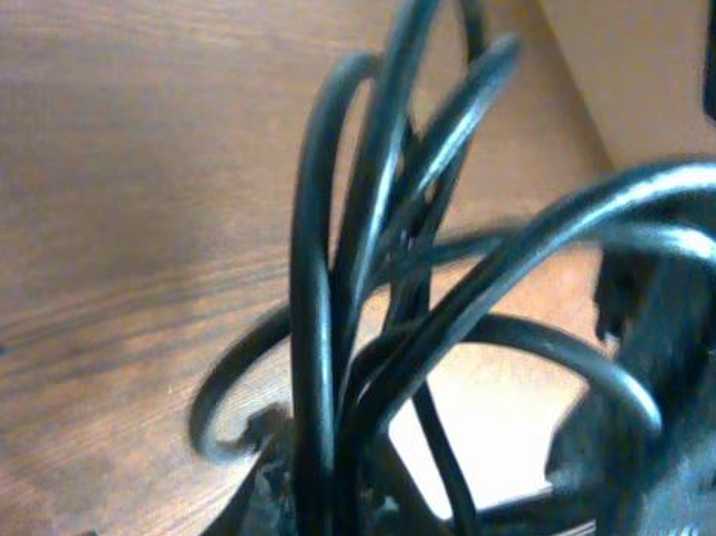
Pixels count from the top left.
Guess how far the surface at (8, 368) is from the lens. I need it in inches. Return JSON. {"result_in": 7.2}
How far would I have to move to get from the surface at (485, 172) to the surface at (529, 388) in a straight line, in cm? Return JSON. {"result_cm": 21.1}
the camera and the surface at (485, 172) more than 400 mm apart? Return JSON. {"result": true}
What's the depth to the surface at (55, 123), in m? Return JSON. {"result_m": 0.222}
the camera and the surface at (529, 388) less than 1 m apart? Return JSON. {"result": true}
